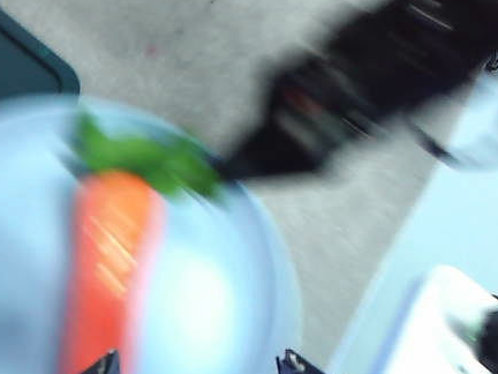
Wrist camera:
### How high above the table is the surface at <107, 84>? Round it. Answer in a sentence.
Relative to the table, the height of the surface at <107, 84> is 0 centimeters.

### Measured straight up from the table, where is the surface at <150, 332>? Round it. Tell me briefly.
The surface at <150, 332> is 2 centimeters above the table.

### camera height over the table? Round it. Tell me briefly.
The camera is 30 centimeters above the table.

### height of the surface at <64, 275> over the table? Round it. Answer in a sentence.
Relative to the table, the height of the surface at <64, 275> is 2 centimeters.

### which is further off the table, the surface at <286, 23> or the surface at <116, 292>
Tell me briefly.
The one that's higher is the surface at <116, 292>.

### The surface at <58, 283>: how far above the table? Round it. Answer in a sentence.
Relative to the table, the height of the surface at <58, 283> is 2 centimeters.

